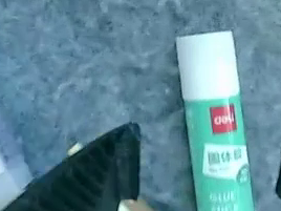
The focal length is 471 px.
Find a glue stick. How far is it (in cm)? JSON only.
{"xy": [217, 153], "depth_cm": 15.6}
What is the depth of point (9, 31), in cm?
17.6
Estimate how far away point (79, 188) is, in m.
0.102
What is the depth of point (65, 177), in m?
0.104
